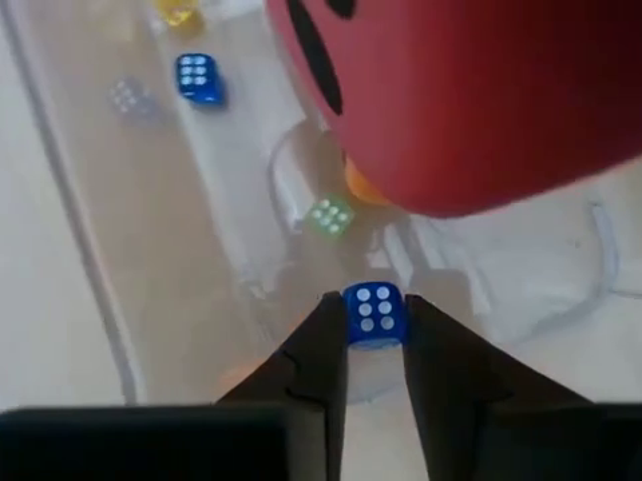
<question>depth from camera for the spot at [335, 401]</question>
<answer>2.7 inches</answer>
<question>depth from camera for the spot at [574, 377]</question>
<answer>6.5 inches</answer>
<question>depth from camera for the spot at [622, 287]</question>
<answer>6.5 inches</answer>
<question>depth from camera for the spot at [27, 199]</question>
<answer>6.7 inches</answer>
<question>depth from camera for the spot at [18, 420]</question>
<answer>1.4 inches</answer>
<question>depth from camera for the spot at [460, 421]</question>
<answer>2.6 inches</answer>
